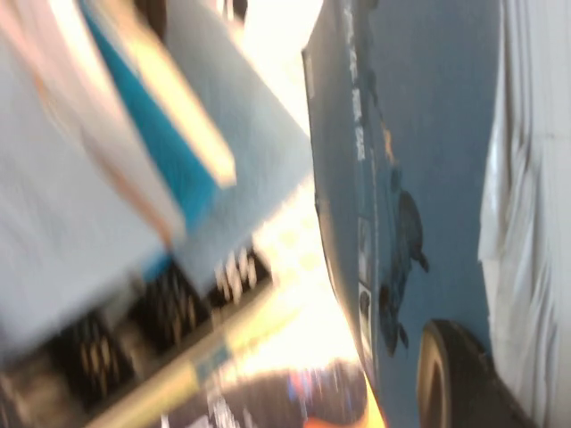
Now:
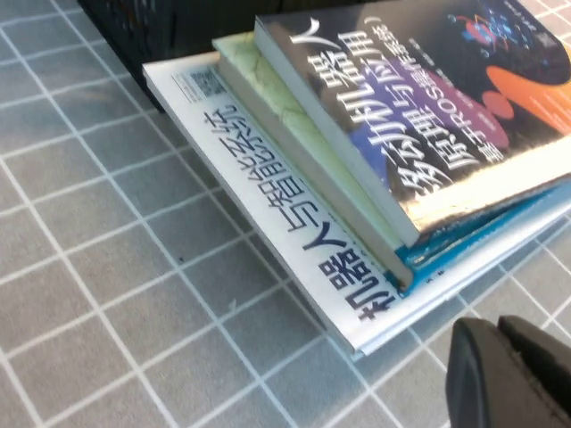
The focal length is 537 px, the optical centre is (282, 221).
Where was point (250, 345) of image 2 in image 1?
out of view
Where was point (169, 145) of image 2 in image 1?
out of view
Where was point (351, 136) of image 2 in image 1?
out of view
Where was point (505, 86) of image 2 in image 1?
out of view
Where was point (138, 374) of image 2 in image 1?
out of view
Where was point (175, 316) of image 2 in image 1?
out of view
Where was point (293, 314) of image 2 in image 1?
out of view
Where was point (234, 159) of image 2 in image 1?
out of view
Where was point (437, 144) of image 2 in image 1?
out of view
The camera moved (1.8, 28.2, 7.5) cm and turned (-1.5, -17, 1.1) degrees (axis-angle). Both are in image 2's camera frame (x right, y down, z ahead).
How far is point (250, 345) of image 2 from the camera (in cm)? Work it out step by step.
Same point in image 1: out of view, so can't triangulate
Estimated depth ≈ 30.3 cm
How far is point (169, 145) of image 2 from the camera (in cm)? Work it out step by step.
Same point in image 1: out of view, so can't triangulate
Estimated depth ≈ 38.3 cm
